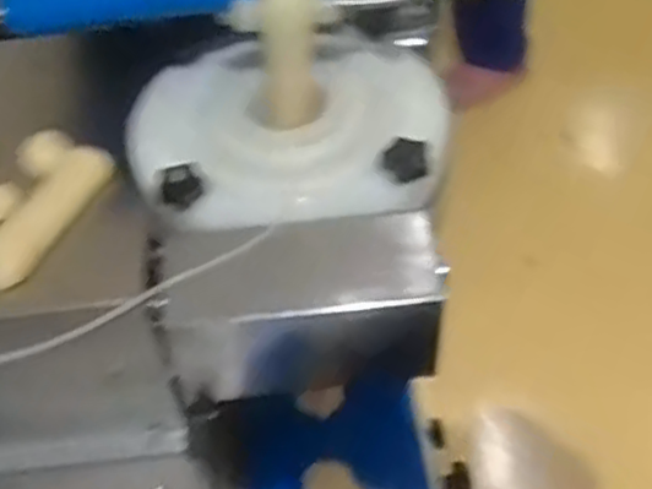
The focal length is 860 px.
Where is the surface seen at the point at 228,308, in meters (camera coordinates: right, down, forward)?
(-0.072, 0.047, 0.640)

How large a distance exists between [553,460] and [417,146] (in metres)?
1.10

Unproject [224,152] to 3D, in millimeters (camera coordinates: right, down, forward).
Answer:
(-82, -74, 693)

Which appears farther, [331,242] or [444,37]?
[444,37]

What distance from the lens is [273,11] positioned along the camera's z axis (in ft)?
2.19

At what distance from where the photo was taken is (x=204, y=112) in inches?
28.63

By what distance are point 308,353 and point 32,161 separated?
0.29 meters

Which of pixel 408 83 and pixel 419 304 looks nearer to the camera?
pixel 419 304

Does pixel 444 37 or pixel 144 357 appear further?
pixel 444 37

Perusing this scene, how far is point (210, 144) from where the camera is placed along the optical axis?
70.1 centimetres

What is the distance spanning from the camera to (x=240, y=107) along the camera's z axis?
0.72m

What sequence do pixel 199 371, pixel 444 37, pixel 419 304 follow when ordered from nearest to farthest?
pixel 419 304 → pixel 199 371 → pixel 444 37

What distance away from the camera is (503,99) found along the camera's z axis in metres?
2.19

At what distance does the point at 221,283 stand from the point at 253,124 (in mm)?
151

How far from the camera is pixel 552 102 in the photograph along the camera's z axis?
2.10m

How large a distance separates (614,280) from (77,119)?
5.074 ft

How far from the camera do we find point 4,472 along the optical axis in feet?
2.54

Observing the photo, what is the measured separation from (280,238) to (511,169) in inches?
68.40

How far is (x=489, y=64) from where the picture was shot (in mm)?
1987

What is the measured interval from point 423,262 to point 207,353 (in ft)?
0.58

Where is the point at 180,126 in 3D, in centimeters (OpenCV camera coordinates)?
(-12.1, -9.8, 71.7)

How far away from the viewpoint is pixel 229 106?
2.376 feet

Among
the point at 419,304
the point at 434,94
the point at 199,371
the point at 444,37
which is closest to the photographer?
the point at 419,304
